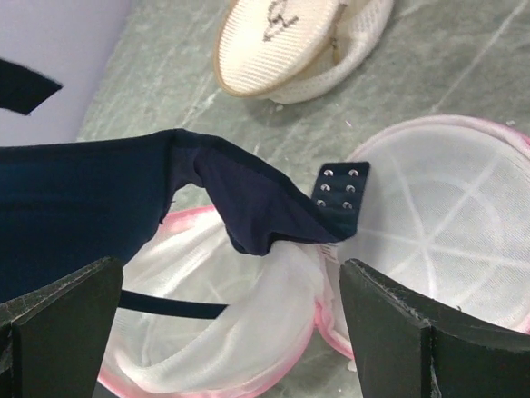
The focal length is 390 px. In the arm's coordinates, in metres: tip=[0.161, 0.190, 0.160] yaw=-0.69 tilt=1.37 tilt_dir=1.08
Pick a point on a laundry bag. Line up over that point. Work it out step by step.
Laundry bag: at (293, 44)
Going straight down, the gripper lands at: (400, 317)
Error right in the picture ≈ -0.040 m
Error up in the picture ≈ 0.233 m
Picture right, in the arm's axes = (cos(yaw), sin(yaw)) = (cos(-0.69), sin(-0.69)) = (0.771, -0.637)
Picture up, in the arm's axes = (-sin(yaw), cos(yaw)) = (0.637, 0.771)
Move = error right × picture right + error up × picture up = -0.040 × (0.771, -0.637) + 0.233 × (0.637, 0.771) = (0.118, 0.205) m
Target = tip + move = (0.161, 0.190) + (0.118, 0.205) = (0.279, 0.395) m
Length of the move = √(0.118² + 0.205²) = 0.237 m
Lined up already (within 0.02 m)? 0.237 ≥ 0.02, so no
